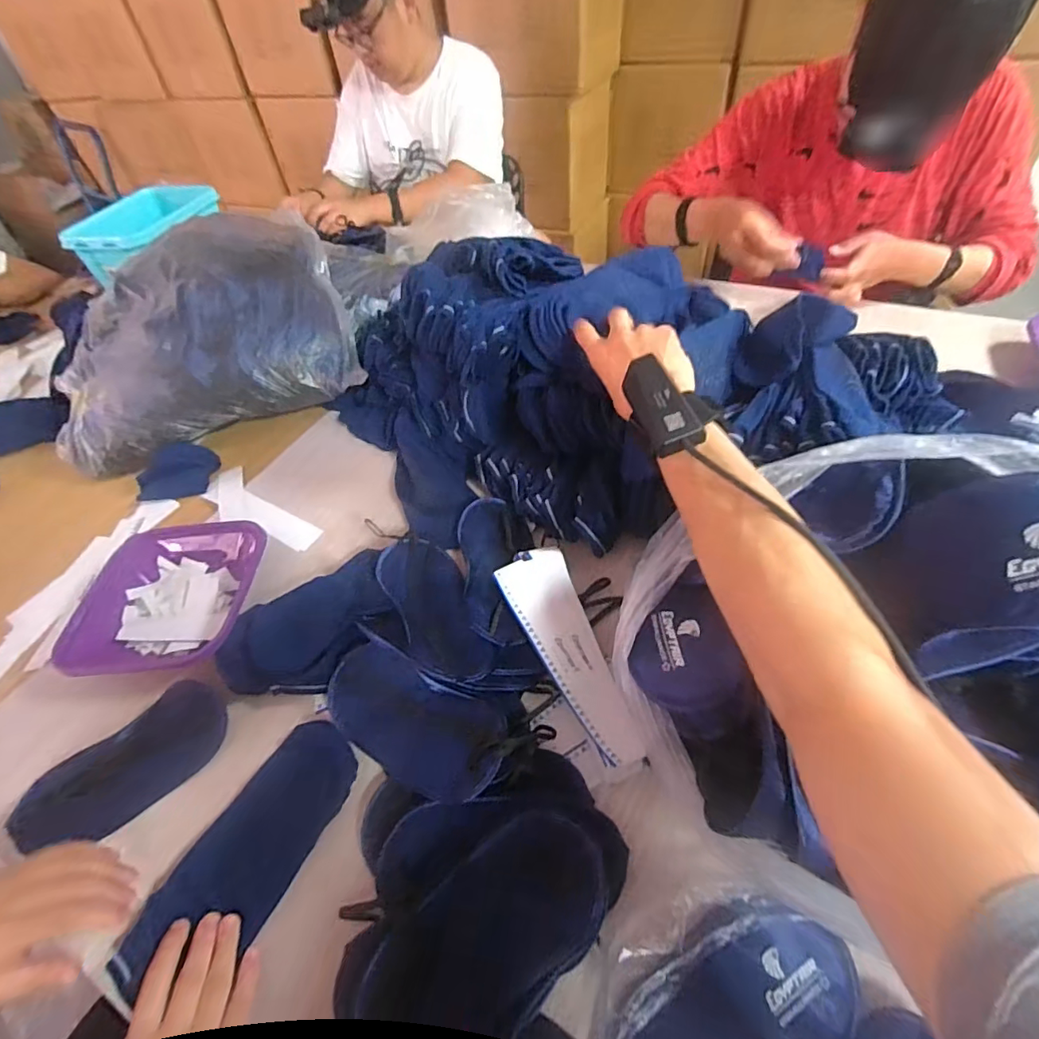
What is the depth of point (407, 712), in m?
0.443
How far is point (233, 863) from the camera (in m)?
0.418
